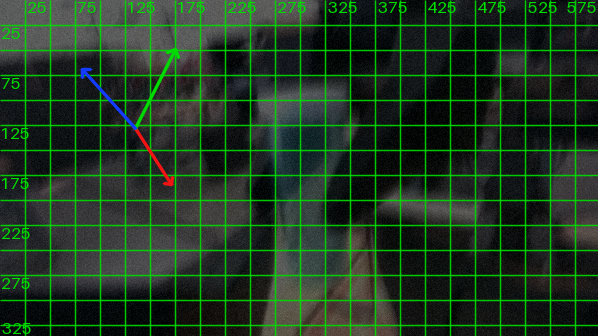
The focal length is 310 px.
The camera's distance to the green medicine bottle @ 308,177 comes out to 4 inches.
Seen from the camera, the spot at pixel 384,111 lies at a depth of 4 inches.
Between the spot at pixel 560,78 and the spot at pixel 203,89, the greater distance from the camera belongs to the spot at pixel 203,89.
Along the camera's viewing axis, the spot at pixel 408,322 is 3 inches out.
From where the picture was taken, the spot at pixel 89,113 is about 170 inches away.
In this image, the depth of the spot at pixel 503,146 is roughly 19 inches.
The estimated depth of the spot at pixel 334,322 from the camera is 19 inches.
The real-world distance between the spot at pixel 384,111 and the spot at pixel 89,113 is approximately 206 inches.
